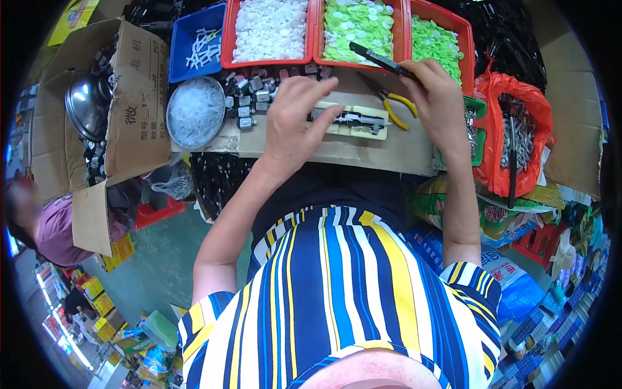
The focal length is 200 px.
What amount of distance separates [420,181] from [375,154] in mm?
967

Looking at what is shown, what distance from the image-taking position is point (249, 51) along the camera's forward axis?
25.3cm

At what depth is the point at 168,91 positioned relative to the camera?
294mm

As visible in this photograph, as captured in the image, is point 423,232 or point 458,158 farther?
point 423,232

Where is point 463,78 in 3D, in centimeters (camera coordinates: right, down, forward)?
(27.4, -19.9, 24.1)

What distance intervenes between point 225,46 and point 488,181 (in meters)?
0.533

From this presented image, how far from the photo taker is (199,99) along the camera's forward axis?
289 mm

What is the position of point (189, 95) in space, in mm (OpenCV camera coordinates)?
(-220, -169, 282)

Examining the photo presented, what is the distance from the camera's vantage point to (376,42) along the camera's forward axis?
0.822 ft

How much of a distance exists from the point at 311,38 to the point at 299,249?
11.12 inches

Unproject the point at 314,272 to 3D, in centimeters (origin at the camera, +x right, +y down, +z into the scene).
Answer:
(0.3, 8.4, 18.9)

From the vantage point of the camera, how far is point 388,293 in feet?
0.574

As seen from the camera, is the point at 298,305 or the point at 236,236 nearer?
the point at 298,305

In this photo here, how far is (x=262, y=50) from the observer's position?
0.840 feet

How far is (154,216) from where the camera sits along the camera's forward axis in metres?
0.804

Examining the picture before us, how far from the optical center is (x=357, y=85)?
29.9 cm

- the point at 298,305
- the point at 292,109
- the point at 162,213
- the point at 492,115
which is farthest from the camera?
the point at 162,213

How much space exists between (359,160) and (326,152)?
0.185 feet

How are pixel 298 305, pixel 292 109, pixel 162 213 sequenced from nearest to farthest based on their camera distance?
pixel 298 305 → pixel 292 109 → pixel 162 213

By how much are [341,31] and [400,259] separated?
340 millimetres

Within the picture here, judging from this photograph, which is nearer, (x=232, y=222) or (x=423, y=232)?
(x=232, y=222)

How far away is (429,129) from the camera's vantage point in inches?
8.18

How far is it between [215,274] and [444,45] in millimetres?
559
